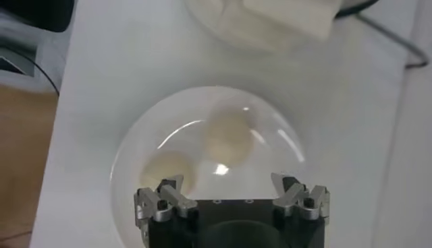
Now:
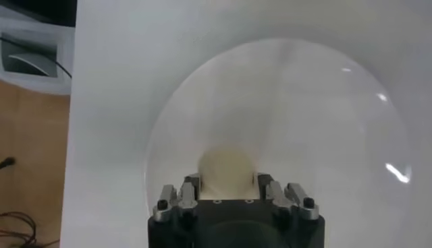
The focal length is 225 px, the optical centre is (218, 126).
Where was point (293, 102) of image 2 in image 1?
[228, 130]
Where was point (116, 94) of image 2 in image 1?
[94, 113]
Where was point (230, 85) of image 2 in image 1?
[182, 115]
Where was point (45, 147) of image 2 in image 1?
[11, 141]
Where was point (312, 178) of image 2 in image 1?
[238, 187]
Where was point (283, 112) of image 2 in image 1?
[220, 137]
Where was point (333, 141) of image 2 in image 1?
[255, 161]
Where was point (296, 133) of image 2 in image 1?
[229, 153]
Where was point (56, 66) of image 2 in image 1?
[34, 66]
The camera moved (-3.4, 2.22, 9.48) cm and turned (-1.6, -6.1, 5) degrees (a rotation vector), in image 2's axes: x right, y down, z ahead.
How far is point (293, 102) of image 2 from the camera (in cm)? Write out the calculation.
In image 1: (228, 130)
Lens distortion: small
Corrected for the turn = (228, 130) rotated by (1.6, 6.1, -5) degrees = (252, 122)
Parallax in x = 252 − 293 = -41 px
Pixels from centre = 252 − 218 = 34 px
Depth = (focal length × move right − pixels from centre × move ahead) ÷ parallax = (225 × (-3.4) − 34 × 9.48) ÷ (-41) = (-765 − 322.32) ÷ (-41) = -1087.32 ÷ (-41) = 26.5 cm
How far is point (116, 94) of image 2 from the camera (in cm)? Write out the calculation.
In image 1: (94, 113)
Lens distortion: small
Corrected for the turn = (94, 113) rotated by (1.6, 6.1, -5) degrees = (123, 117)
Parallax in y = 117 − 94 = 23 px
Pixels from centre = 117 − 126 = -9 px
Depth = (focal length × move down − pixels from centre × move ahead) ÷ parallax = (225 × 2.22 − (-9) × 9.48) ÷ 23 = (499.5 − (-85.32)) ÷ 23 = 584.82 ÷ 23 = 25.4 cm
